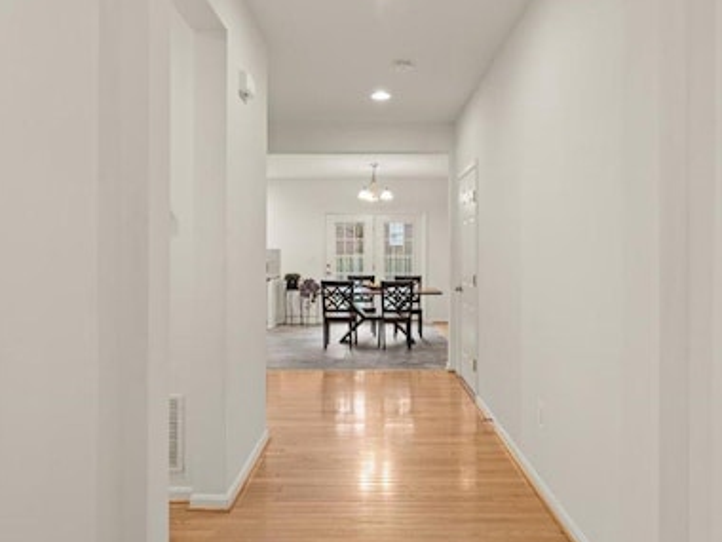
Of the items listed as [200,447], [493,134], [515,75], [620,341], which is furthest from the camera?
[493,134]

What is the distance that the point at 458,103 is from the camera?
5.63 m

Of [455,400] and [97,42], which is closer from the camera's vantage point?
[97,42]

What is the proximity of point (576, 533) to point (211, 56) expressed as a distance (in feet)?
8.86

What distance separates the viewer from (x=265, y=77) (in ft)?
13.2

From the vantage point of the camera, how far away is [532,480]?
3.31m

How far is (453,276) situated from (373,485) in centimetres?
355

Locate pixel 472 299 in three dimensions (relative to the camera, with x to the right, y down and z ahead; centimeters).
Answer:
(99, 25, 554)

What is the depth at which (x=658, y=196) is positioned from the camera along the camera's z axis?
166 centimetres

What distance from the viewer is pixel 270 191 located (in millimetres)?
11621

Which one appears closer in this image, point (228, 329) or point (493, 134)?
point (228, 329)

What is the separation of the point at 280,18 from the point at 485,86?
1780 mm

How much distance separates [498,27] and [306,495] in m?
2.89

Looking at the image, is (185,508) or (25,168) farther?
(185,508)

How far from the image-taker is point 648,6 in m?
1.70

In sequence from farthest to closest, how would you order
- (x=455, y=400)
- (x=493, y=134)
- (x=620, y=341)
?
(x=455, y=400)
(x=493, y=134)
(x=620, y=341)

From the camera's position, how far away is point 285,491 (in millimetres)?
3253

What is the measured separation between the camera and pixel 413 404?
5165mm

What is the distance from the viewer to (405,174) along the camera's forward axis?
36.0ft

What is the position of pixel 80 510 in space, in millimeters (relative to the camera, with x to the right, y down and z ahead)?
(-668, 573, 1539)

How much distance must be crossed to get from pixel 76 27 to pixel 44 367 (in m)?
0.78

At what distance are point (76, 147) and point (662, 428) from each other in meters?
1.64

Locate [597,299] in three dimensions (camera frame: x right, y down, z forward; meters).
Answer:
(0.92, 0.11, 2.40)
